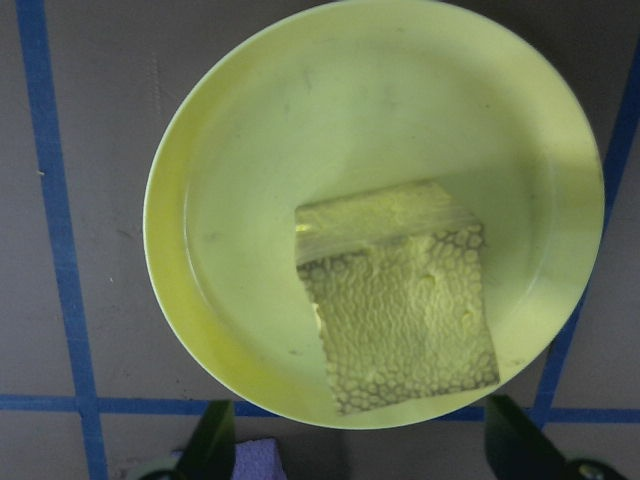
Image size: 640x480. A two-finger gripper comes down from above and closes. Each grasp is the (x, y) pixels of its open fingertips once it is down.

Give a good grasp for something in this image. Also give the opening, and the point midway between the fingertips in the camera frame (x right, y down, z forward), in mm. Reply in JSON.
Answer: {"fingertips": [[291, 306], [491, 265]], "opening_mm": 79, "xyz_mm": [26, 18, 180]}

